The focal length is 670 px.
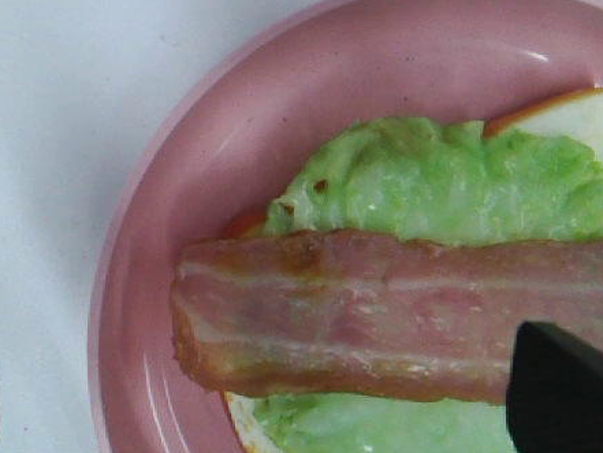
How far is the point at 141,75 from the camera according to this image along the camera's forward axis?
8.17 inches

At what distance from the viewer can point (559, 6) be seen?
0.188 metres

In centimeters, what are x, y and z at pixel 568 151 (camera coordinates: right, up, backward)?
(7.3, 2.1, -19.2)

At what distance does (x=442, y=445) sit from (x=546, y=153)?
8.4 cm

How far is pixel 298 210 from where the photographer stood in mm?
186

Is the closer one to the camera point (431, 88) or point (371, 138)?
point (371, 138)

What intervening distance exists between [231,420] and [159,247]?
5.4 cm

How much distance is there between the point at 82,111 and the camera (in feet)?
0.679

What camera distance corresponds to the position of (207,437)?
0.676 feet

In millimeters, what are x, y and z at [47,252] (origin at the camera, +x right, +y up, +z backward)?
(-80, -8, -209)

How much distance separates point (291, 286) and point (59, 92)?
3.79 inches

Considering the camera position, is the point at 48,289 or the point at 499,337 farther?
the point at 48,289

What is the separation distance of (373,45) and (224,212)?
66mm

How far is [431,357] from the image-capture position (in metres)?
0.187

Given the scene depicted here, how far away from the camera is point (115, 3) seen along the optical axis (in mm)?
205

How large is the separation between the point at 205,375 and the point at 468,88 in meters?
0.115

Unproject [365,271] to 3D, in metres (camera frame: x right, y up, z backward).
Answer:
(0.017, -0.012, -0.184)

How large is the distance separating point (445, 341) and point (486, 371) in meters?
0.014

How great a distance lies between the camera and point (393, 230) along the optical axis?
18.7 centimetres

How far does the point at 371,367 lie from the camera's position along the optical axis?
0.185m

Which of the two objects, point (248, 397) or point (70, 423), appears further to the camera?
point (70, 423)
